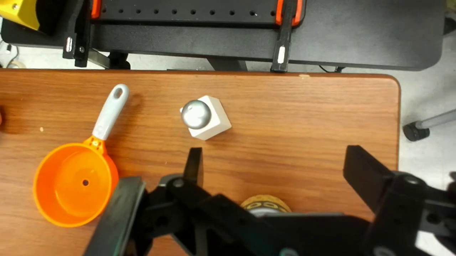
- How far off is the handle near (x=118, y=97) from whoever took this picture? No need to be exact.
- Close to 29 cm.
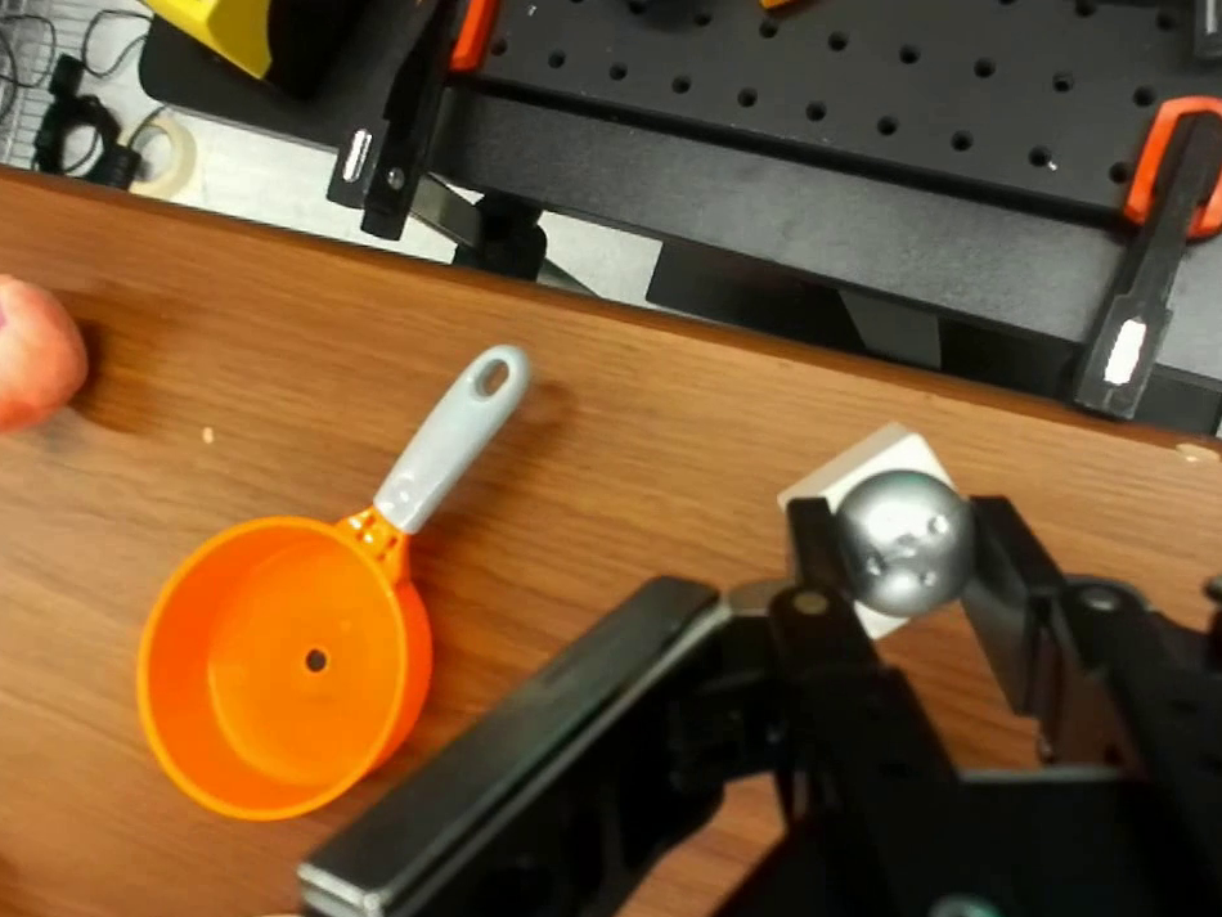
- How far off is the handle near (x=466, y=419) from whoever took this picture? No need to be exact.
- Close to 28 cm.
